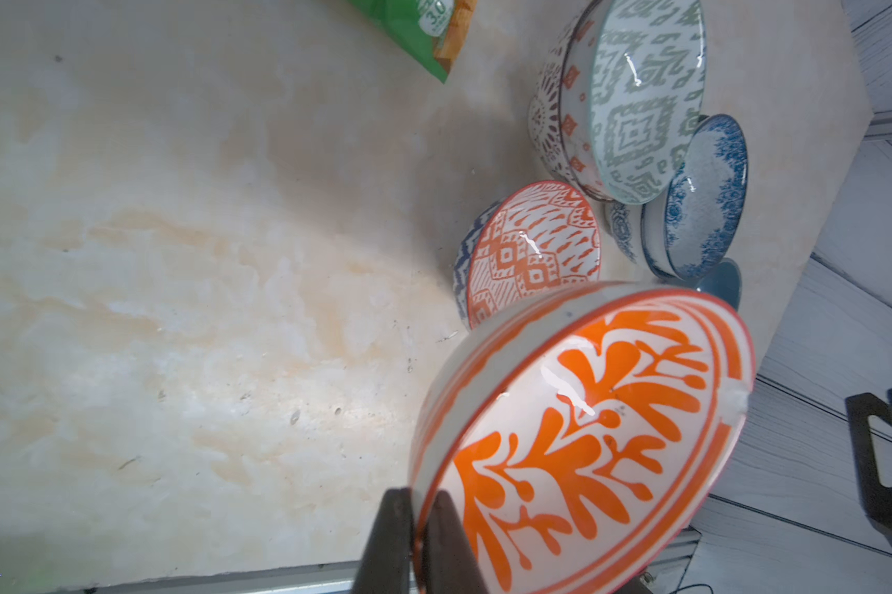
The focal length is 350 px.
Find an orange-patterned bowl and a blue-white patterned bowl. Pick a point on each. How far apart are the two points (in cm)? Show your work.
Orange-patterned bowl: at (586, 404), depth ≈ 14.8 cm
Blue-white patterned bowl: at (693, 216), depth ≈ 30.4 cm
Difference across the image ≈ 20.6 cm
Depth difference = 30.4 - 14.8 = 15.6 cm
Distance = √(difference across the image² + depth difference²) = √(20.6² + 15.6²) = 25.8 cm
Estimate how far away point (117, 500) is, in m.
0.20
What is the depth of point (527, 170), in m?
0.27
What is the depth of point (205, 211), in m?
0.18
